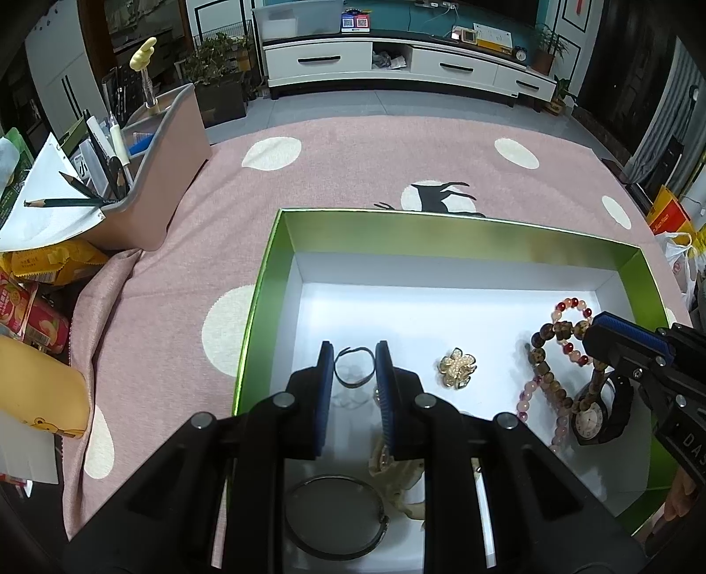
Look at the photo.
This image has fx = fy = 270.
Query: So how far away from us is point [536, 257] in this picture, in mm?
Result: ~147 mm
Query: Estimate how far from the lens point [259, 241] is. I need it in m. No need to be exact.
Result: ~0.21 m
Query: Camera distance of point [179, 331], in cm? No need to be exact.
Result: ~17 cm
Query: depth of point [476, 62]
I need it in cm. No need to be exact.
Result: ~114 cm
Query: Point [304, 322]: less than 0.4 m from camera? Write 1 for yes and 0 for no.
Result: 1
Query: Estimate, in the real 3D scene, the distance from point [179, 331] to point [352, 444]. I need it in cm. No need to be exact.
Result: ~14 cm
